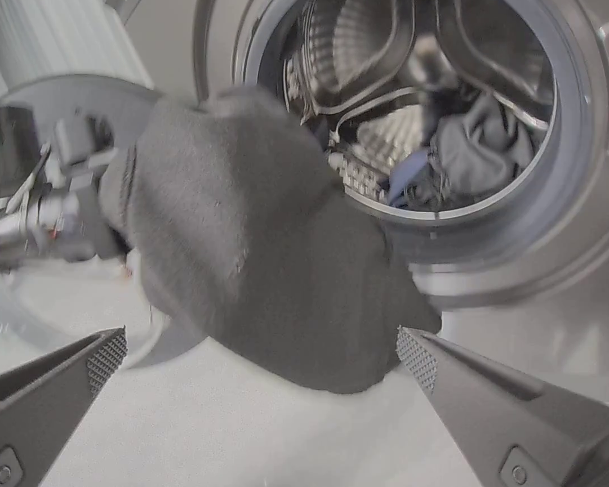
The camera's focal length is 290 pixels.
Query: How far apart are the point at (452, 96) and the point at (255, 448) in real space, point to point? In centimetres, please.
Result: 71.3
Query: Tell me the distance from the camera to the point at (409, 401). In centimetres, please.
Result: 49.5
Query: The point at (137, 125) and the point at (255, 448): which is further from the camera?
Result: point at (255, 448)
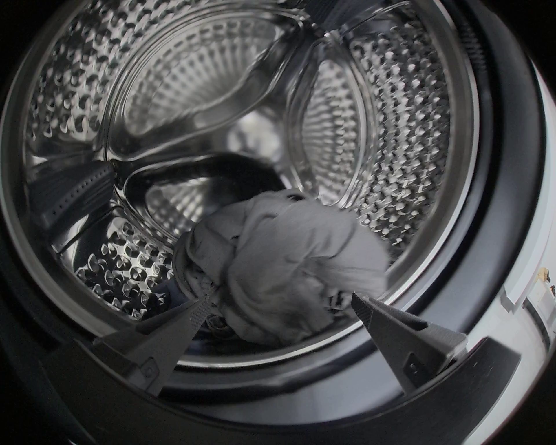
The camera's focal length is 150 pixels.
Query: How far apart are the point at (147, 253) and the point at (211, 120) in real space, point to point? In centimetres, please.
Result: 22.3
Query: Tell me the distance from the camera to the point at (218, 162). In centimetres, please.
Result: 20.1
Query: The point at (211, 120) and the point at (225, 222): which is further from the camera?
Result: point at (211, 120)
